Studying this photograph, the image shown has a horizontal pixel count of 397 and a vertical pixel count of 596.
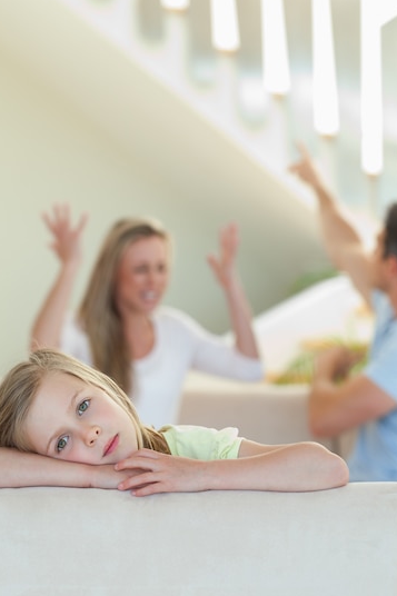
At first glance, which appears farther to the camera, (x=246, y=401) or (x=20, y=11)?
(x=20, y=11)

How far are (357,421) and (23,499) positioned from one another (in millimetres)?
1271

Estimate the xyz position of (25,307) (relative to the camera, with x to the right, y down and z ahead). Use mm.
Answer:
(-926, 50, 6351)

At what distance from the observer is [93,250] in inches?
266

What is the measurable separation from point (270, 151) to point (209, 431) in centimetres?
380

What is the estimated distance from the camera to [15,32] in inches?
226

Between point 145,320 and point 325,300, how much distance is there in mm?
2701

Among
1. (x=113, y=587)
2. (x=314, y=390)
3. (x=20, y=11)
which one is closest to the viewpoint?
(x=113, y=587)

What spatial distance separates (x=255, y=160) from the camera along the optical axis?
5709 mm

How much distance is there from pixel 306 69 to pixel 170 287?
207cm

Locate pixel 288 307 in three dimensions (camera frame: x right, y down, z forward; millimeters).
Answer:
(450, 47, 5939)

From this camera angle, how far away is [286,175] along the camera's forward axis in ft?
19.0

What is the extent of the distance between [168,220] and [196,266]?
39 cm

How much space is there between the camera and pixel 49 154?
6432 mm

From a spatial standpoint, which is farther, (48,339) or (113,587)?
(48,339)

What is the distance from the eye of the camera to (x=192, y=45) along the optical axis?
211 inches

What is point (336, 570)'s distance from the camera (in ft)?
5.55

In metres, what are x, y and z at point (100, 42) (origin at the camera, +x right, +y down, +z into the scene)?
(-0.43, -1.12, 5.21)

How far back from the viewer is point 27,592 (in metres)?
1.74

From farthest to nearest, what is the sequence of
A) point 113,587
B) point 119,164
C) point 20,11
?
point 119,164 > point 20,11 > point 113,587

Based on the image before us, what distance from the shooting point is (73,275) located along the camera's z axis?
10.9ft

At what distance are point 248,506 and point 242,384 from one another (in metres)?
1.75

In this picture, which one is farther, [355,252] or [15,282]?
[15,282]
